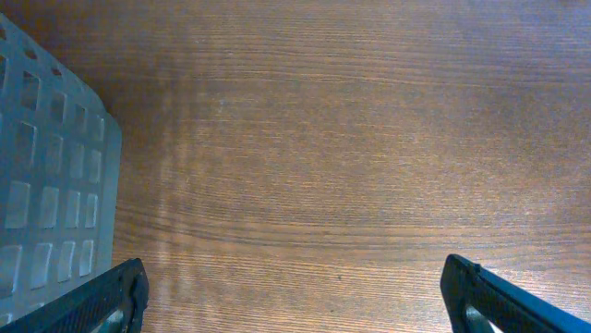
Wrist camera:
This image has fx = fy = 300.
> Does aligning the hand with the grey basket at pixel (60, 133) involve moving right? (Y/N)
N
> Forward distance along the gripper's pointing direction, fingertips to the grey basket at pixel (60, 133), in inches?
5.3 in
